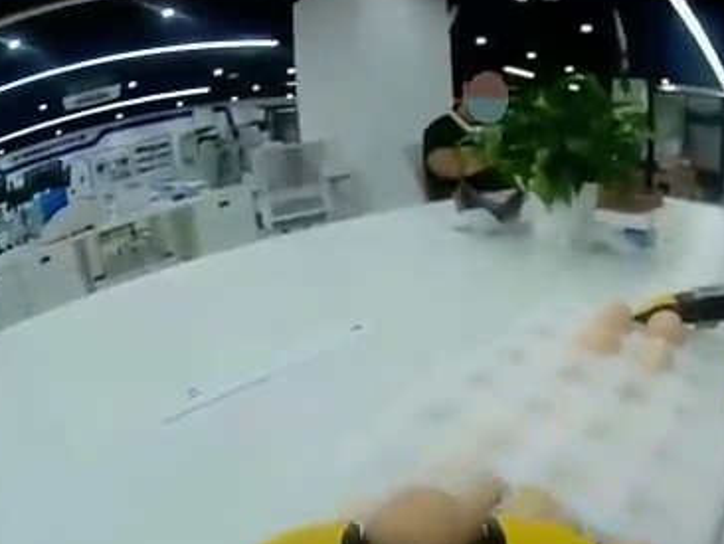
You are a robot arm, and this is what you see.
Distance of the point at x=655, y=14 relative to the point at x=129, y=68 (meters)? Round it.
6.2 m
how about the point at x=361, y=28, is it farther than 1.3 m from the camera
yes
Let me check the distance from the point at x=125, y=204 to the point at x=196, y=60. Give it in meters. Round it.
2.8 m
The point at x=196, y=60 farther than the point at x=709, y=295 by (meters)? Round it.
4.2 m
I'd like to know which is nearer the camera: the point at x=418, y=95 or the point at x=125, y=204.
the point at x=125, y=204
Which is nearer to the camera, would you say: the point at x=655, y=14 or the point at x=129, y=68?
the point at x=655, y=14
